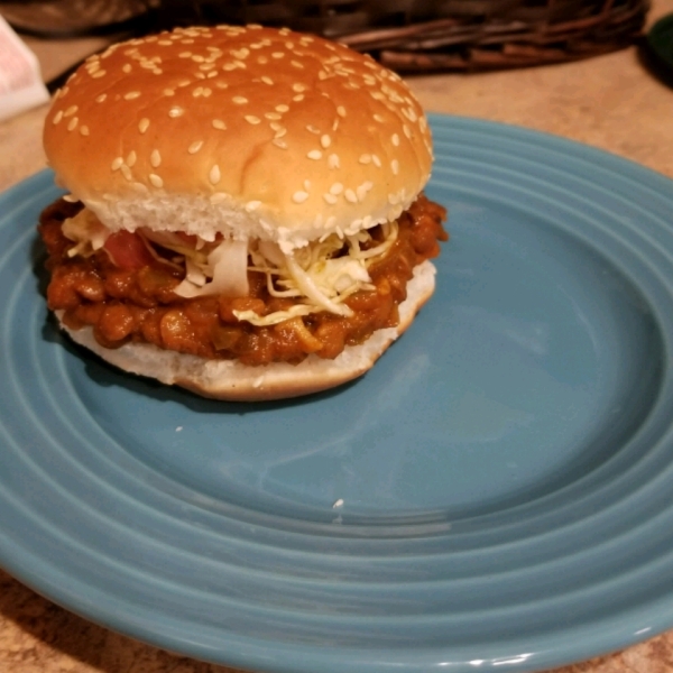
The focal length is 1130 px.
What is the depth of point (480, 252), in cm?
37.6
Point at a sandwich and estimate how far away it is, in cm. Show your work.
Pixel: (238, 211)
Endpoints: (56, 177), (436, 245)
Size in the image = √((436 - 56)² + (245 - 177)²) = 386 px
Actual size ≈ 10.6 cm
Distance = focal length × actual size / size in the image = 1130 × 10.6 / 386 = 31.0 cm
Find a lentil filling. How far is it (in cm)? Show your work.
Pixel: (214, 316)
Endpoints: (49, 303), (403, 296)
Size in the image = √((403 - 49)² + (303 - 296)²) = 354 px
Actual size ≈ 9.8 cm
Distance = focal length × actual size / size in the image = 1130 × 9.8 / 354 = 31.3 cm
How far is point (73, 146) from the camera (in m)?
0.303
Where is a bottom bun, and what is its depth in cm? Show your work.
Pixel: (261, 376)
Endpoints: (73, 339), (413, 319)
Size in the image = √((413 - 73)² + (339 - 319)²) = 341 px
Actual size ≈ 9.5 cm
Distance = focal length × actual size / size in the image = 1130 × 9.5 / 341 = 31.5 cm
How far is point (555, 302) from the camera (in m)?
0.355
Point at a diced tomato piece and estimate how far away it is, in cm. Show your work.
Pixel: (128, 250)
Endpoints: (108, 238), (153, 265)
Size in the image = √((153 - 108)² + (265 - 238)²) = 52 px
Actual size ≈ 1.5 cm
Distance = focal length × actual size / size in the image = 1130 × 1.5 / 52 = 32.6 cm
